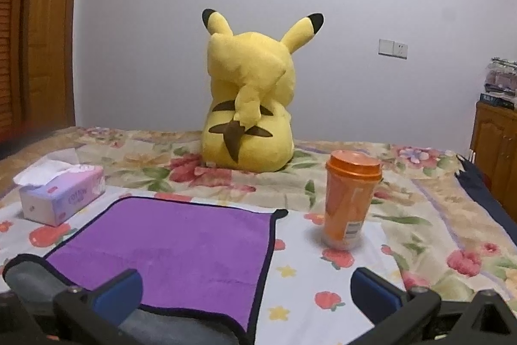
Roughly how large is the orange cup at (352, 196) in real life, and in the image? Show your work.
Actual size ≈ 14.1 cm
Endpoints: (350, 248), (355, 152)
Size in the image = √((355 - 350)² + (248 - 152)²) = 96 px
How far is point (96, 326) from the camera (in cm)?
6.7
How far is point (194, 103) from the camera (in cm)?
179.1
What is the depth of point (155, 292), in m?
0.343
